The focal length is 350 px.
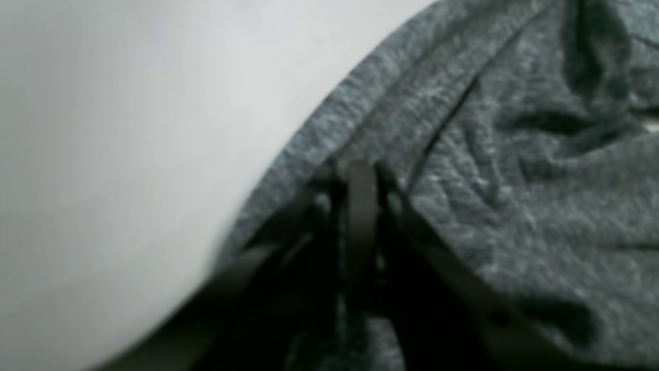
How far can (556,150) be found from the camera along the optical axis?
121 mm

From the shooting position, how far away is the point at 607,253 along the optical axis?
11.4cm

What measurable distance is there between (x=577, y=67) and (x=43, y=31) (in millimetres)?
191

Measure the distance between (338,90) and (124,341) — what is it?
0.336 ft

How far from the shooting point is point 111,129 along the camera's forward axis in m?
0.119

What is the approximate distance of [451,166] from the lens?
0.386 ft

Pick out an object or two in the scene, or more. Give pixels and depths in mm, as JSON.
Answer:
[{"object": "t-shirt", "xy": [572, 227], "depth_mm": 115}]

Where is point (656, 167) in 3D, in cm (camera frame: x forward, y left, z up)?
(11.8, -11.7, 0.7)

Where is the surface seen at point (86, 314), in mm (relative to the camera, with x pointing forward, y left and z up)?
(105, 72, -38)

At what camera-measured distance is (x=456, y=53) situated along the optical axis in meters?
0.127

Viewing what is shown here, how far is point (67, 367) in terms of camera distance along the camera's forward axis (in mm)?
102

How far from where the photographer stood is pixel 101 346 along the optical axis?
4.07 inches

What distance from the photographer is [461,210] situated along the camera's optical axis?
114mm

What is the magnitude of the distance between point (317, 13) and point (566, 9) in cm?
9.6

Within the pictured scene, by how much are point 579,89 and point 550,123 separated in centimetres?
1.6
